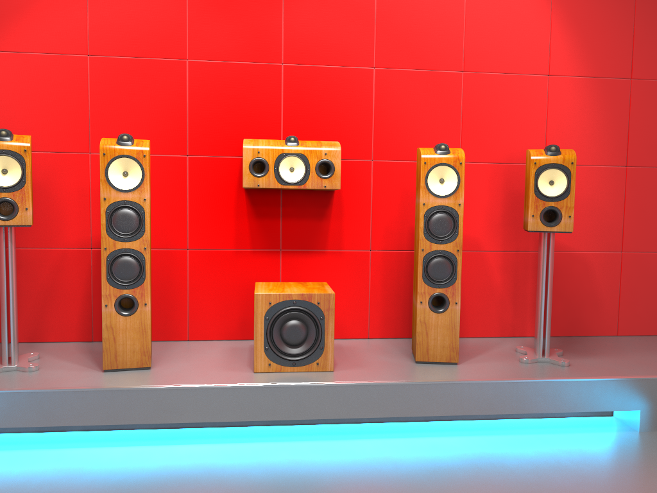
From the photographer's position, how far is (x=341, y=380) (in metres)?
2.44

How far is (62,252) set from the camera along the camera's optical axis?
9.82ft

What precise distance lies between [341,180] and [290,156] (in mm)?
384

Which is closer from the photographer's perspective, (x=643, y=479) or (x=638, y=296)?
(x=643, y=479)

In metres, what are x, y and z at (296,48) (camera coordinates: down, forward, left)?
(-1.06, 3.05, 0.17)

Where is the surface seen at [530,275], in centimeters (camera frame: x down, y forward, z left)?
(17, 329, -117)

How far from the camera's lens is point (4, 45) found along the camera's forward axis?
288 centimetres

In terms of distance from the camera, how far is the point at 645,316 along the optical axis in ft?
11.1

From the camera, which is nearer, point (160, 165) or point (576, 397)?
point (576, 397)

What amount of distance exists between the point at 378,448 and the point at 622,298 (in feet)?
6.25

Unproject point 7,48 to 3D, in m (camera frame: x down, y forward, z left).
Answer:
(-1.00, 2.89, 1.63)

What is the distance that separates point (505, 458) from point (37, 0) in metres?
3.09

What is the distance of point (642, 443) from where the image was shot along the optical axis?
8.03 ft

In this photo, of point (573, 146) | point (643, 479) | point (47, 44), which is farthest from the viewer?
point (573, 146)

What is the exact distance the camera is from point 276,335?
2539 millimetres

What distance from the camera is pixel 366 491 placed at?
6.58ft

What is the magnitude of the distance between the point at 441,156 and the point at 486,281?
37.5 inches

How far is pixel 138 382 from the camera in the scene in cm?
238

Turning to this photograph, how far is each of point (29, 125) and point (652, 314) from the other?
144 inches

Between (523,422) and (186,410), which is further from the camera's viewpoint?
(523,422)

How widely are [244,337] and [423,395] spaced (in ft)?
3.67

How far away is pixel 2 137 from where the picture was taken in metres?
2.41

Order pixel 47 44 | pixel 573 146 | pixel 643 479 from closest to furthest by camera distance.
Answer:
pixel 643 479, pixel 47 44, pixel 573 146
